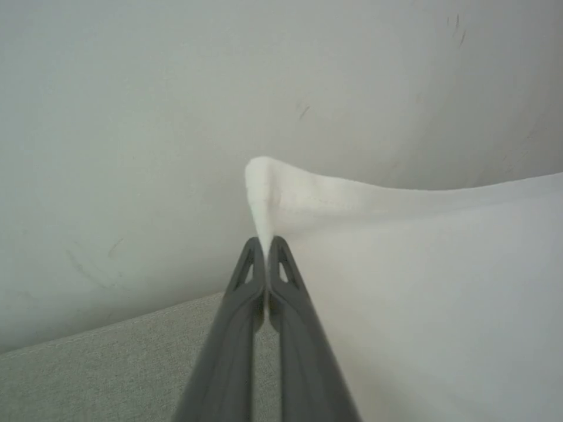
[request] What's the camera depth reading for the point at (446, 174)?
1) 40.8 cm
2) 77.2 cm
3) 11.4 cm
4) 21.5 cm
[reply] 1
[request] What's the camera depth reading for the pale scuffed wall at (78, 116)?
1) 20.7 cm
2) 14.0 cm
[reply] 1
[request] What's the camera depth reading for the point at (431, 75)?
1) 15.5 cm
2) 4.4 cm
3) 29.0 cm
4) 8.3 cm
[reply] 3
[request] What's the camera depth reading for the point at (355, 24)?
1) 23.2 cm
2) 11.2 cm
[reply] 1
